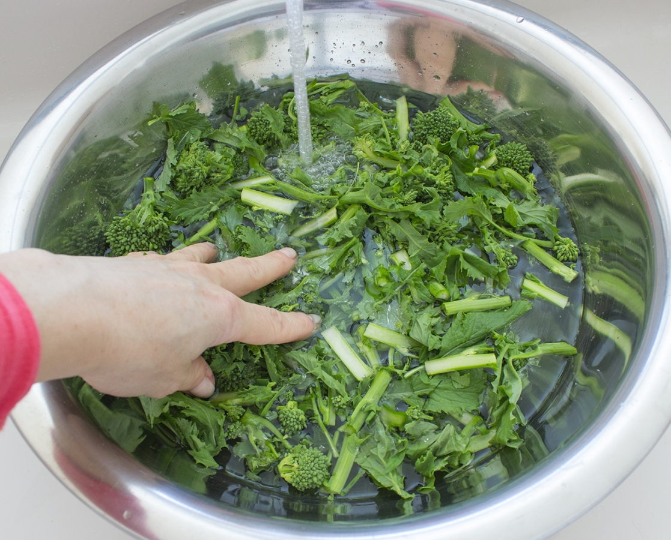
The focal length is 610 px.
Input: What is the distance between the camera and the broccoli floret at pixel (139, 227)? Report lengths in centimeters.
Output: 47.1 centimeters
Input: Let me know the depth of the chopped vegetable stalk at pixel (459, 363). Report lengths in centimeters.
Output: 42.8 centimeters
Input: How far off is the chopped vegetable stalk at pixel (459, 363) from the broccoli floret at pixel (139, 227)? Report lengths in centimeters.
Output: 26.0 centimeters
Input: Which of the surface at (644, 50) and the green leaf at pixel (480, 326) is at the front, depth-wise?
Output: the green leaf at pixel (480, 326)
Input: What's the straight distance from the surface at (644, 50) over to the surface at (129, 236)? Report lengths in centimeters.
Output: 50.3 centimeters
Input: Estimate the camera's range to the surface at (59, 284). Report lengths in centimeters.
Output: 30.4 centimeters
